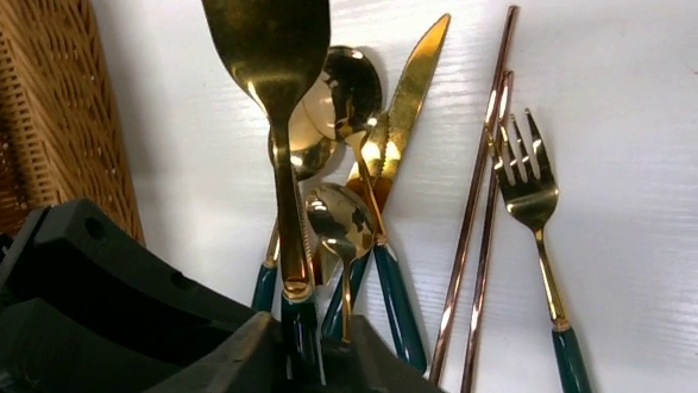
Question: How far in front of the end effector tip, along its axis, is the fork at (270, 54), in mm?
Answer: 52

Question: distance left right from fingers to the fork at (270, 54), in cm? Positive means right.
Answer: -1.1

